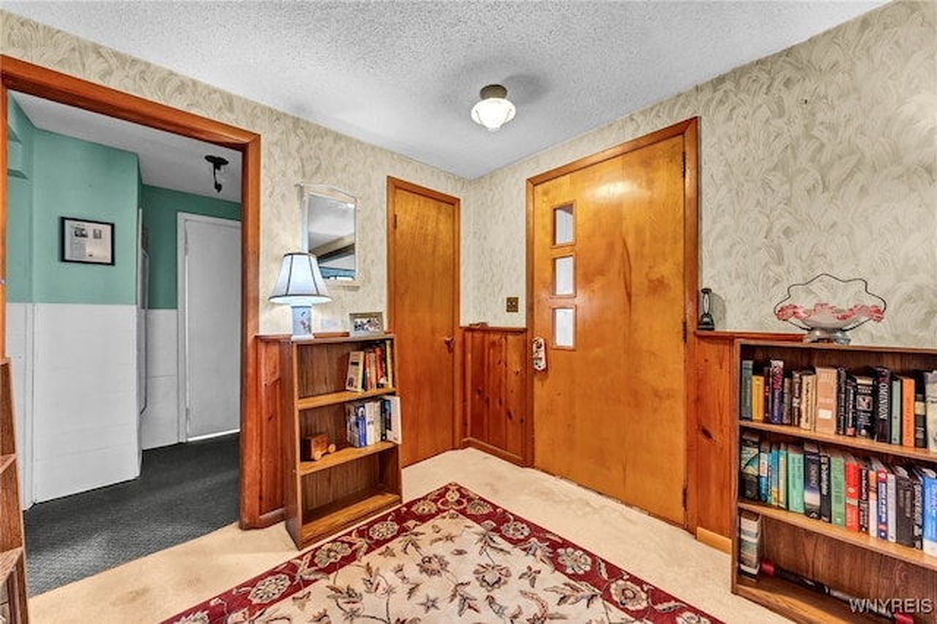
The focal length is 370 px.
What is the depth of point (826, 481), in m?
1.469
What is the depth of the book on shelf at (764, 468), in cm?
159.7
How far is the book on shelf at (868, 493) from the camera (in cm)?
136.5
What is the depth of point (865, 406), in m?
1.386
